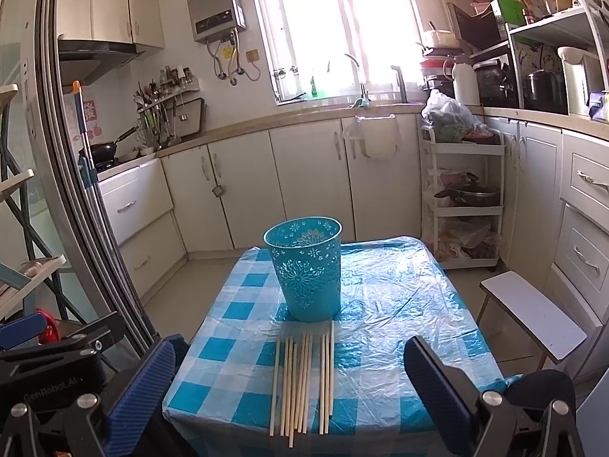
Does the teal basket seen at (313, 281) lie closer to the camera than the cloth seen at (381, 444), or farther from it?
farther
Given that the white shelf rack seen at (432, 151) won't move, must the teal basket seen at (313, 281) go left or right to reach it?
right
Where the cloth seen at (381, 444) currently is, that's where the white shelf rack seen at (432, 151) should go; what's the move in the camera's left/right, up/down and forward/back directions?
46.2 cm left, 68.9 cm down, 67.6 cm back
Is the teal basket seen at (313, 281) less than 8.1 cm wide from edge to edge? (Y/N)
N
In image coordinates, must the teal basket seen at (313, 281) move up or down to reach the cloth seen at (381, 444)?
down
